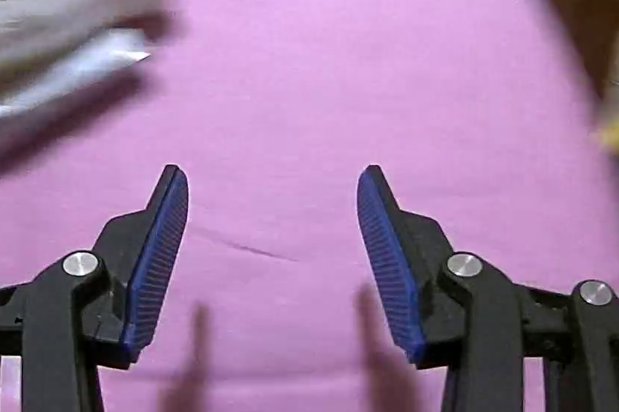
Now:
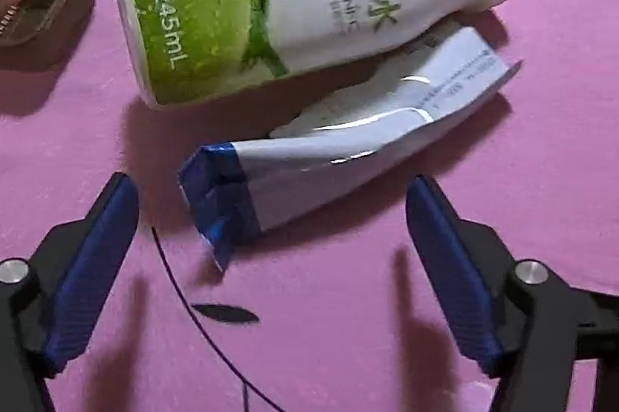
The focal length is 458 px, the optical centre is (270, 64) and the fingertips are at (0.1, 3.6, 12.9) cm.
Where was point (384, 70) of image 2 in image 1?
[57, 62]
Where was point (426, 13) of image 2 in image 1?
[69, 22]
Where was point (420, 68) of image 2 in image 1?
[73, 60]
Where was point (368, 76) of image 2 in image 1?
[47, 67]
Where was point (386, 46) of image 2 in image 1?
[42, 46]
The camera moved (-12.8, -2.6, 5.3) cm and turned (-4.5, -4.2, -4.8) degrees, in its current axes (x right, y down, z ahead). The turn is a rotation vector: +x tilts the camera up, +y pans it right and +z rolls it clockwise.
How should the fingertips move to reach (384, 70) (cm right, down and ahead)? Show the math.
Match in image 1: (57, 62)
Lens distortion: too large to triangulate
Estimated depth ≈ 15.3 cm
Right of the camera = (x - centre x) · depth / focal length = (384 - 270) · 15.3 / 458 = 3.8 cm
Down from the camera = (y - centre y) · depth / focal length = (70 - 64) · 15.3 / 458 = 0.2 cm
Offset = (right, down, depth) - fingertips = (3.8, 0.2, 15.3) - (0.1, 3.6, 12.9) = (3.7, -3.4, 2.4) cm
Between the fingers? no
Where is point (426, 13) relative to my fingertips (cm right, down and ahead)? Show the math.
Match in image 1: (69, 22)
Lens distortion: too large to triangulate
Estimated depth ≈ 14.5 cm
Right of the camera ≈ 5.2 cm
Down from the camera ≈ -1.7 cm
Offset = (right, down, depth) - fingertips = (5.2, -1.7, 14.5) - (0.1, 3.6, 12.9) = (5.1, -5.3, 1.6) cm
Between the fingers? no
